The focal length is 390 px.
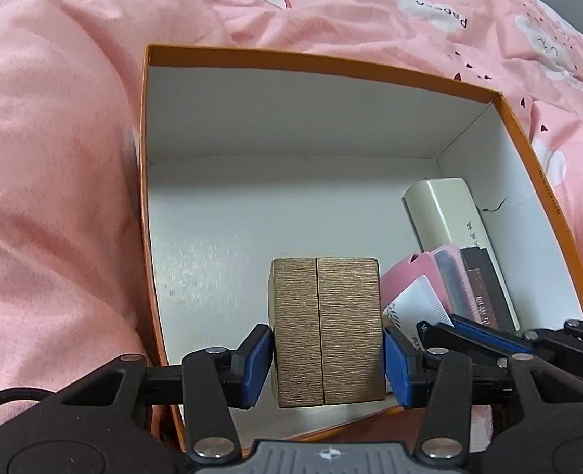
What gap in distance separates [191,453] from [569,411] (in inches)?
2.89

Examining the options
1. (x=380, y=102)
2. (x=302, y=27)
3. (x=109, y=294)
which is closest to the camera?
(x=109, y=294)

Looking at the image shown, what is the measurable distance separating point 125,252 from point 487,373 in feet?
0.678

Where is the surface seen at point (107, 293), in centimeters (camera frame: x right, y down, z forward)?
(-9.8, 2.9, 18.9)

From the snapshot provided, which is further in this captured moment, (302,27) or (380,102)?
(302,27)

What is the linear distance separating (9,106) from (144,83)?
0.279 feet

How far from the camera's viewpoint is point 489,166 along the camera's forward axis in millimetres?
329

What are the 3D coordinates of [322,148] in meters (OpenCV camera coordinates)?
(0.027, -0.080, 0.342)

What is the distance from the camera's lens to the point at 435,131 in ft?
1.142

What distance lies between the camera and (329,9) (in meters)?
0.441

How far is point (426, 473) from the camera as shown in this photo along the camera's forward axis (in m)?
0.052

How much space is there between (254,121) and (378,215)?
0.140 metres

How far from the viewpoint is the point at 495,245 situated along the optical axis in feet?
1.084

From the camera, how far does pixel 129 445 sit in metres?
0.058

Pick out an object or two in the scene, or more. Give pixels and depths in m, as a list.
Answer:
- small gold box (326, 332): 0.140 m
- pink cloud-print duvet (41, 155): 0.172 m
- cream case (447, 212): 0.332 m
- orange storage box (327, 69): 0.250 m

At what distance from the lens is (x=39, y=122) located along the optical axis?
0.179m

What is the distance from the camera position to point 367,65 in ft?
0.832

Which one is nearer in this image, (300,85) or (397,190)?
(300,85)
